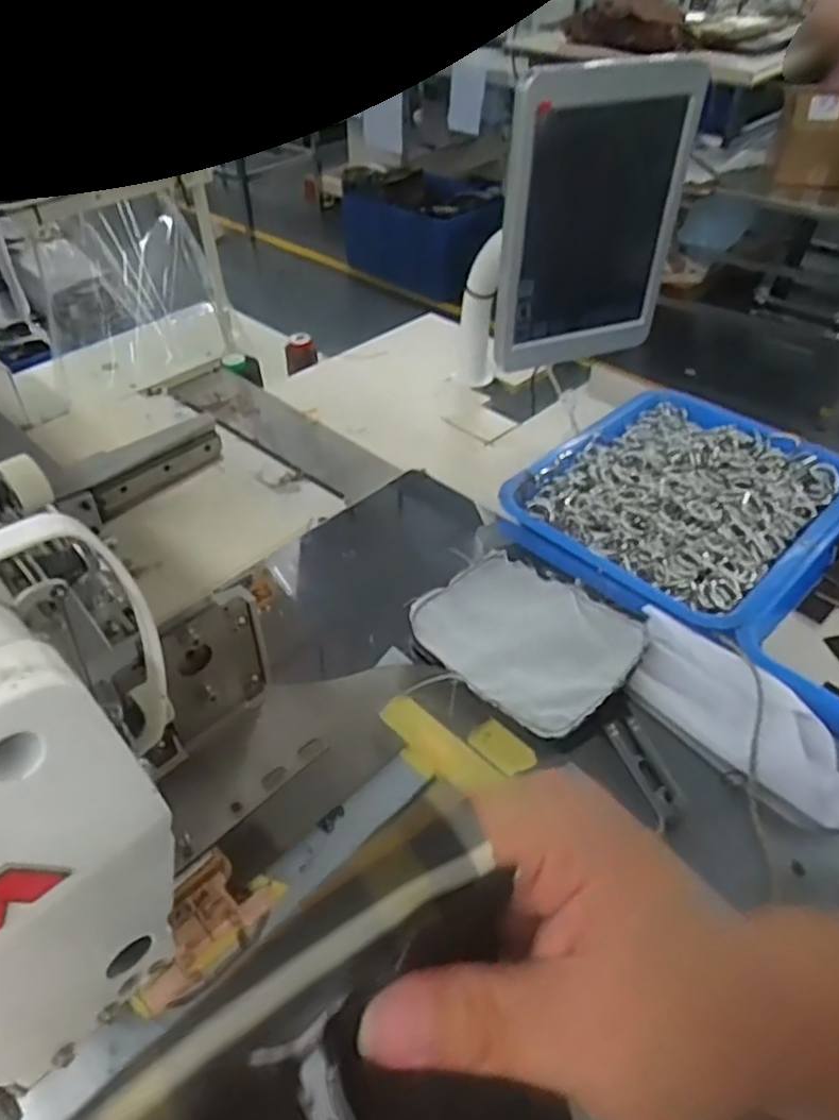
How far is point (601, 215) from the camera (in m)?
0.537
